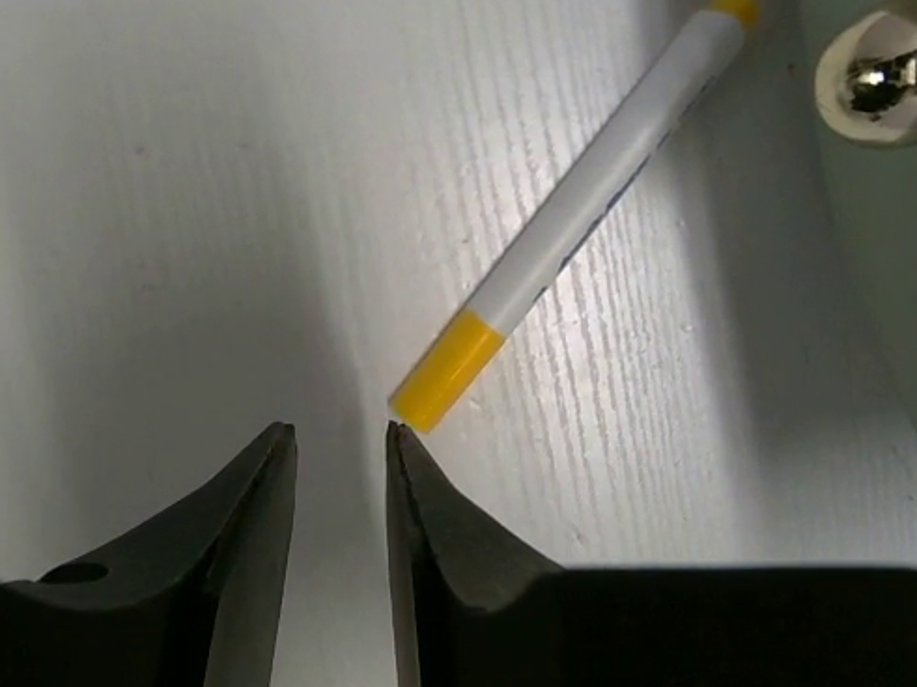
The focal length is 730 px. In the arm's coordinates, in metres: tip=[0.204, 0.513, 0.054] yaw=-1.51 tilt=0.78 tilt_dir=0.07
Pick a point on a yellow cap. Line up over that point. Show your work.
Yellow cap: at (467, 344)
Going straight down, the gripper lands at: (347, 411)
Offset right in the picture ~ 0.029 m
Offset up in the picture ~ 0.017 m
Picture right, in the arm's axes = (cos(yaw), sin(yaw)) = (cos(-1.51), sin(-1.51)) = (0.061, -0.998)
Picture up, in the arm's axes = (-sin(yaw), cos(yaw)) = (0.998, 0.061)
Move = offset right * picture right + offset up * picture up = 0.029 * (0.061, -0.998) + 0.017 * (0.998, 0.061) = (0.019, -0.028) m
New position = tip + move = (0.204, 0.513) + (0.019, -0.028) = (0.223, 0.485) m
Length of the move = sqrt(0.019**2 + (-0.028)**2) = 0.034 m
Already lined up (within 0.02 m)? 0.034 >= 0.02, so no
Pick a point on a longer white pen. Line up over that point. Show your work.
Longer white pen: at (708, 42)
Going straight down, the gripper lands at: (347, 411)
Offset right in the picture ~ 0.082 m
Offset up in the picture ~ 0.086 m
Picture right, in the arm's axes = (cos(yaw), sin(yaw)) = (cos(-1.51), sin(-1.51)) = (0.061, -0.998)
Picture up, in the arm's axes = (-sin(yaw), cos(yaw)) = (0.998, 0.061)
Move = offset right * picture right + offset up * picture up = 0.082 * (0.061, -0.998) + 0.086 * (0.998, 0.061) = (0.091, -0.077) m
New position = tip + move = (0.204, 0.513) + (0.091, -0.077) = (0.295, 0.436) m
Length of the move = sqrt(0.091**2 + (-0.077)**2) = 0.119 m
Already lined up (within 0.02 m)? 0.119 >= 0.02, so no
